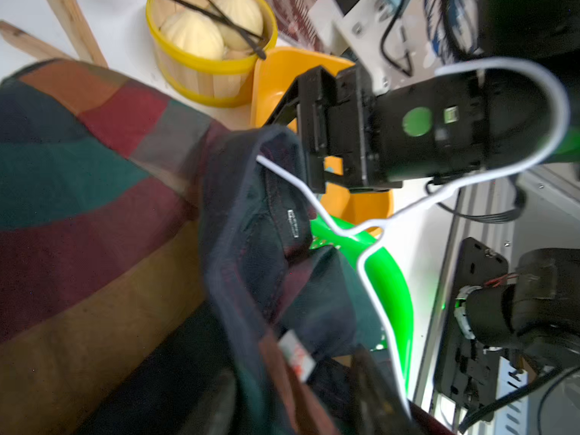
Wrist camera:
[request] depth from camera for the surface at x=435, y=315
[reply] about 32.3 cm
[request] Estimate the camera's range to the surface at x=556, y=280.
[reply] about 21.6 cm
[request] What's the distance between the surface at x=106, y=207 and the surface at x=132, y=211?
[reply] about 1.0 cm
[request] Checking: how far is the surface at x=106, y=207 from my camera right now?
[reply] about 11.1 cm
